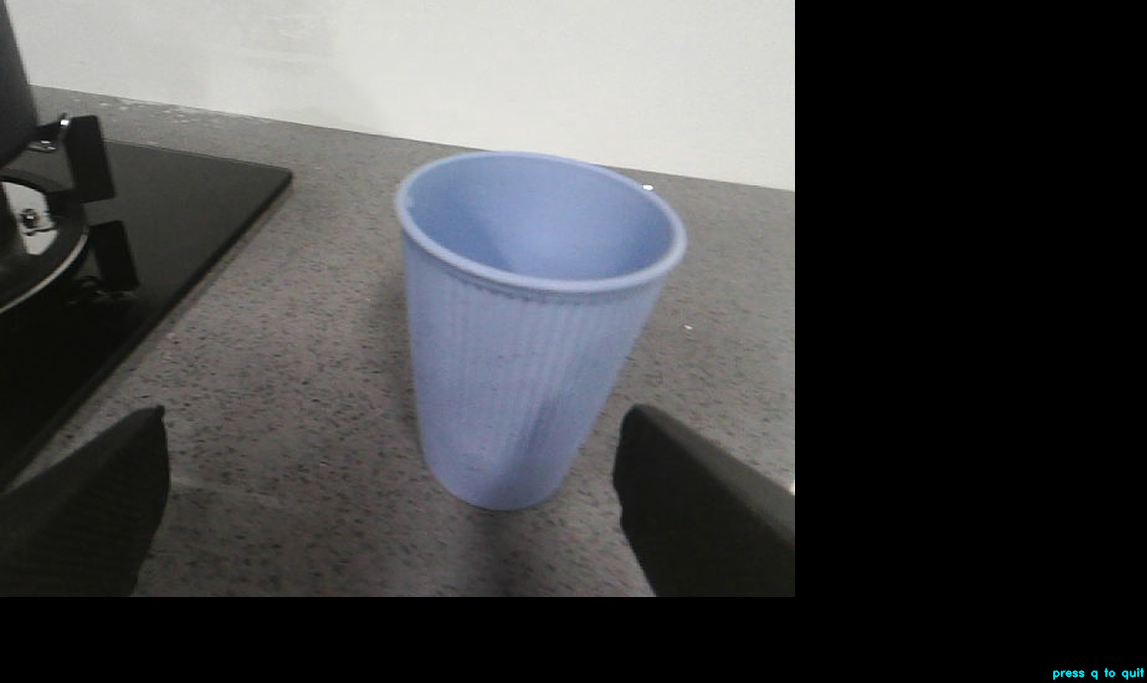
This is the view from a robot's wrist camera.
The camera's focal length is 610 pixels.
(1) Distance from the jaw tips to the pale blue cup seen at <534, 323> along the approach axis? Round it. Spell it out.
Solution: four centimetres
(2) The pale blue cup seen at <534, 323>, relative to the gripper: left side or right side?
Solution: right
